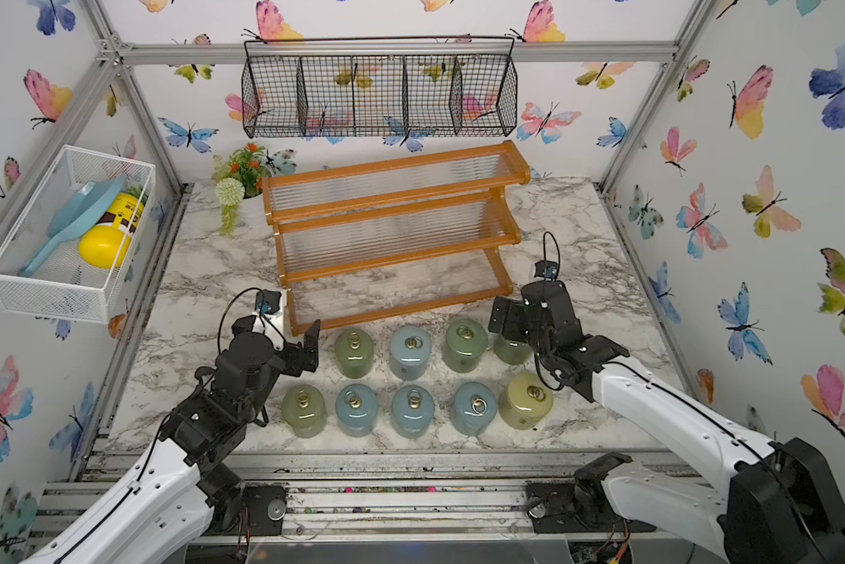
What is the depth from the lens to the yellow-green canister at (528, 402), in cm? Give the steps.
Edges: (507, 394), (549, 410)
Real size ≈ 7.7 cm
Apparent size = sqrt((549 - 507)^2 + (410 - 394)^2) = 45 px
Focal length ≈ 450 px
Depth = focal length * real size / apparent size = 450 * 7.7 / 45 = 77.0 cm
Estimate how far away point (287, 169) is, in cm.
123.4
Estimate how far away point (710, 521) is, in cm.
47.9
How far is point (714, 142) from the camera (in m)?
0.938
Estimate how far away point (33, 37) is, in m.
0.785
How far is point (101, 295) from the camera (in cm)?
63.2
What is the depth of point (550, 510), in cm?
74.6
